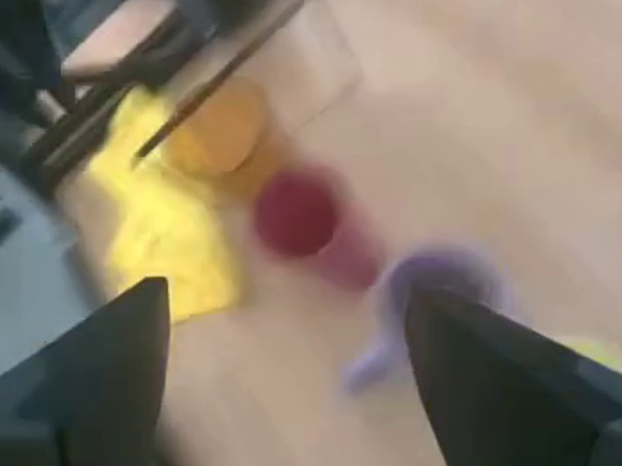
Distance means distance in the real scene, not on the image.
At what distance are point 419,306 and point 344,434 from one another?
17.66 inches

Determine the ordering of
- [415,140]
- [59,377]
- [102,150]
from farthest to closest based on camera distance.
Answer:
[102,150] → [415,140] → [59,377]

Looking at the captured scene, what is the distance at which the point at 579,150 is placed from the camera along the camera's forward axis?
1.733 feet

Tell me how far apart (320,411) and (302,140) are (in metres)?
0.284

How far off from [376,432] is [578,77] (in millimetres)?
365

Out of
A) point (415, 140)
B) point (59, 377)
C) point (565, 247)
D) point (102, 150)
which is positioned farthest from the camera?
point (102, 150)

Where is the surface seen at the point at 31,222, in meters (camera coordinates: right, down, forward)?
(-0.353, -0.013, 0.697)

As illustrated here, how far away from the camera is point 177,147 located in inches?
26.90

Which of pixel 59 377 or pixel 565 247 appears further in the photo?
pixel 565 247

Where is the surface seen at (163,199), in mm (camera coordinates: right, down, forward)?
(-172, -39, 658)

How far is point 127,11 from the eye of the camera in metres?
0.800

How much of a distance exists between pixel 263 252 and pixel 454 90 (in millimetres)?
253

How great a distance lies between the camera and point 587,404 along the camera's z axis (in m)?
0.067

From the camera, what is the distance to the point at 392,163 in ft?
1.941

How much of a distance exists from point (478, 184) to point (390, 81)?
0.499 feet

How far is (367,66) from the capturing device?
0.639 m

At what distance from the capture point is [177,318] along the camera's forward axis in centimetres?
62.3

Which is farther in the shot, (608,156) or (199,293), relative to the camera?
(199,293)

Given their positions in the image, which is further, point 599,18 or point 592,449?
point 599,18

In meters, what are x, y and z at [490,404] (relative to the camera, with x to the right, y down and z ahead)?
(0.024, 0.023, 0.084)

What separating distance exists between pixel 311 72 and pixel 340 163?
5.01 inches

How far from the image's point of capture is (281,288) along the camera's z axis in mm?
591

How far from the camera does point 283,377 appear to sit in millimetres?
561
